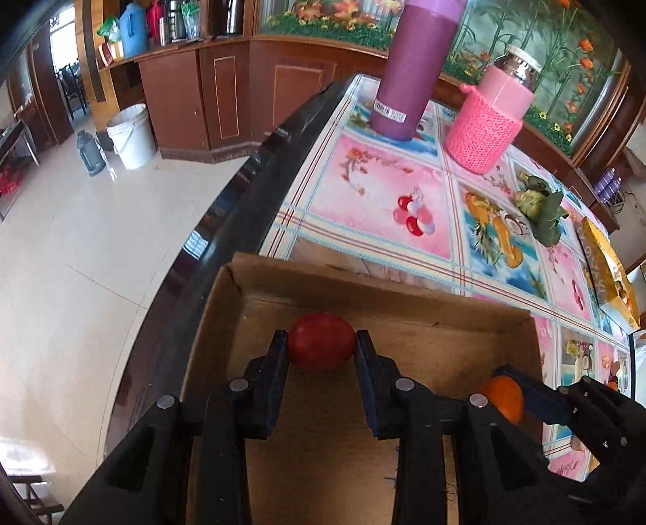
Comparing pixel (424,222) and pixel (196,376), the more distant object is pixel (424,222).
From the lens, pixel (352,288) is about 0.123 m away.
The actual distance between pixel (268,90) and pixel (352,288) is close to 1.261 m.
